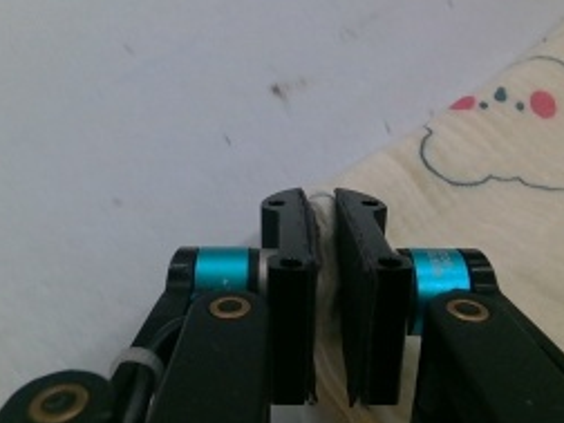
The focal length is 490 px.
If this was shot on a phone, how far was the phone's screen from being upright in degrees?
58
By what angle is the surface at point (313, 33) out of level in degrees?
0
